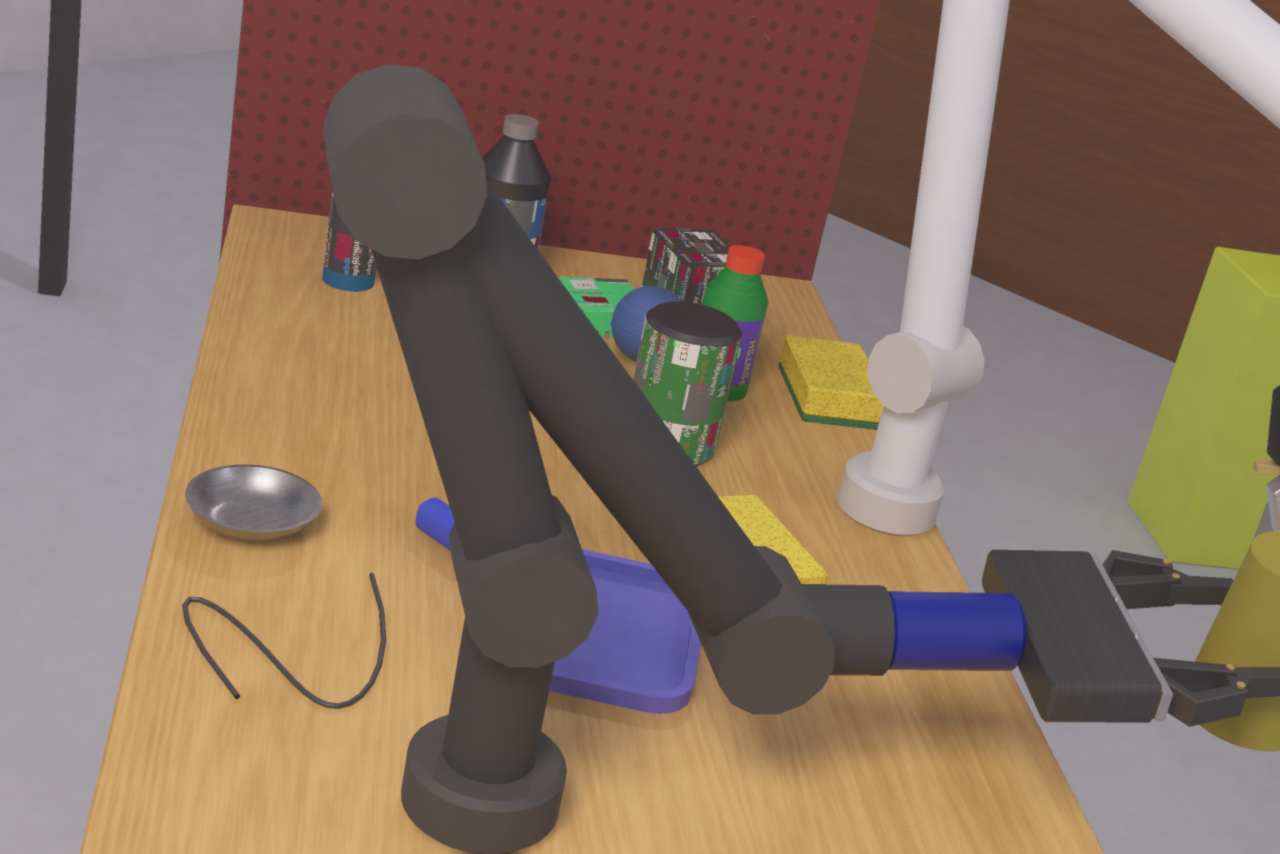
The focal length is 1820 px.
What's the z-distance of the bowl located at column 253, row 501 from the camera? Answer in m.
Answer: 1.22
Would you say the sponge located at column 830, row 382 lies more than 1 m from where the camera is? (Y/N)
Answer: Y.
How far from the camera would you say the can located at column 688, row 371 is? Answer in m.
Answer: 1.35
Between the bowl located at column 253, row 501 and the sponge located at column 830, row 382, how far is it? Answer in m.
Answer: 0.52
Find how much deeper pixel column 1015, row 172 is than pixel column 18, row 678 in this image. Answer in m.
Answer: 2.06
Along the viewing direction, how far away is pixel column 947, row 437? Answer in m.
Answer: 3.75
